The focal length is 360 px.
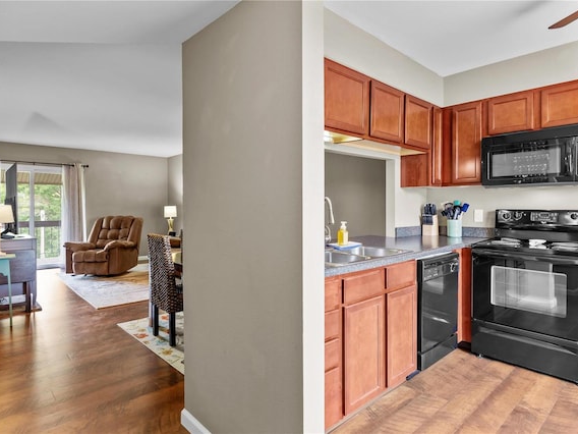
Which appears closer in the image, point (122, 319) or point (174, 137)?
point (122, 319)

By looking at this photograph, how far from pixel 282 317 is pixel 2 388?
229cm

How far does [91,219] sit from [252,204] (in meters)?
7.00

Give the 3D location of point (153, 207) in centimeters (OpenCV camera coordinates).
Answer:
(-321, -23, 843)

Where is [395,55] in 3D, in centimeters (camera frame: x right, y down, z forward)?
(84, -127, 285)

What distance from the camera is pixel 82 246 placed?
20.7ft

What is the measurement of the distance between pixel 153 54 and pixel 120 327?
2678 mm

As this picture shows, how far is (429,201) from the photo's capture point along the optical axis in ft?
12.5

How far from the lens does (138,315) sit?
13.5ft

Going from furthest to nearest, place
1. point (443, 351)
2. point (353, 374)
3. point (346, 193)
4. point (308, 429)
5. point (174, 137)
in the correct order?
point (174, 137), point (346, 193), point (443, 351), point (353, 374), point (308, 429)

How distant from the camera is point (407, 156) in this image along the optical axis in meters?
3.46

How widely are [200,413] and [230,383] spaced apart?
387 millimetres

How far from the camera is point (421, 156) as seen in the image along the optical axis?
11.0 feet

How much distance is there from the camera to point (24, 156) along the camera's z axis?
665cm

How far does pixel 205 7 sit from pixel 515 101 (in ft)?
8.74

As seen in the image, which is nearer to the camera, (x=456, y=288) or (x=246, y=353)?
(x=246, y=353)

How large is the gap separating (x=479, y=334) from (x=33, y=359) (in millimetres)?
3653

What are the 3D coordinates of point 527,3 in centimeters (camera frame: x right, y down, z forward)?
(148, -132, 225)

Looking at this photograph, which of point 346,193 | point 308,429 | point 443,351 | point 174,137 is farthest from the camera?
point 174,137

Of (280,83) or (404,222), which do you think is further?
(404,222)

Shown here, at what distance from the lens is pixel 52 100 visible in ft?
13.1

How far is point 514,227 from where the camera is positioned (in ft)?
10.5

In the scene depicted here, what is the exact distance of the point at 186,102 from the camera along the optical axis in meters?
2.08
